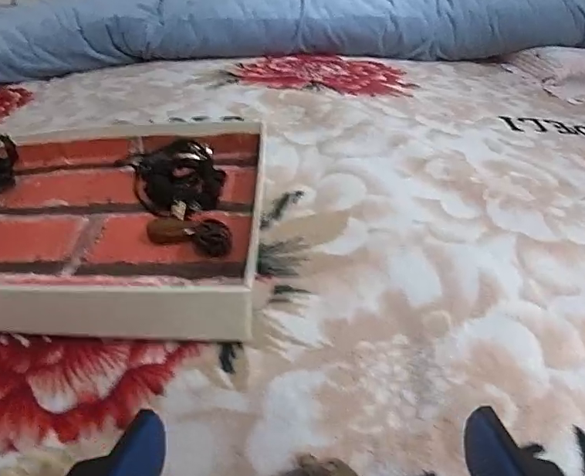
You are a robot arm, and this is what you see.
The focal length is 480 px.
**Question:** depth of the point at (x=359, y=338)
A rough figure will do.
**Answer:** ~24 cm

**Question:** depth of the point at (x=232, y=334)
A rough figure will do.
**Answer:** ~23 cm

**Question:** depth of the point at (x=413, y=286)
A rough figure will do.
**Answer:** ~27 cm

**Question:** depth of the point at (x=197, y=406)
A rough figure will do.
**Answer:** ~20 cm

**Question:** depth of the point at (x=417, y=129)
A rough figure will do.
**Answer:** ~48 cm

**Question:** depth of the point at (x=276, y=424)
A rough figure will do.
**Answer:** ~20 cm

